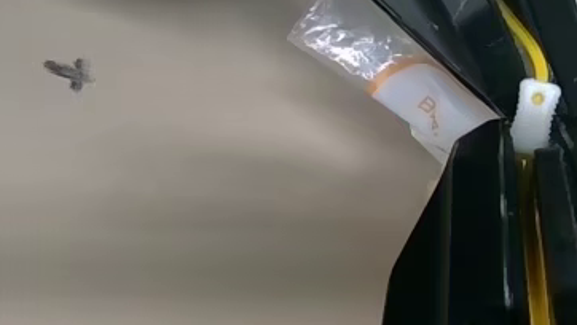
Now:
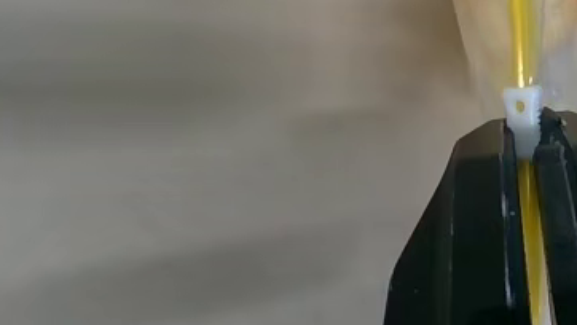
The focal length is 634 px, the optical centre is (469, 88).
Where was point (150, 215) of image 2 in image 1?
out of view
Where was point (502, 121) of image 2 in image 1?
on the gripper
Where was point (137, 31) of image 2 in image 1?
out of view
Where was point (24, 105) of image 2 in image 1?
out of view
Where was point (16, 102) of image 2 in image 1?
out of view
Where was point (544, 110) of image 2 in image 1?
on the gripper
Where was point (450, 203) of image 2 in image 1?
on the gripper
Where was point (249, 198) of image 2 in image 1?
out of view
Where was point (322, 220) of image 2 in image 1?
out of view
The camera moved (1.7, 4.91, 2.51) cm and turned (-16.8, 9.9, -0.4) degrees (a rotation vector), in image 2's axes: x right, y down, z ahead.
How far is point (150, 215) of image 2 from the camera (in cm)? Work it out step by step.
Same point in image 1: out of view, so can't triangulate
Depth by eye ≈ 12.2 cm
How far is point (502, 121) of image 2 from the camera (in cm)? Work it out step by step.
Same point in image 1: it moves with the camera, so can't triangulate
Depth by eye ≈ 9.6 cm
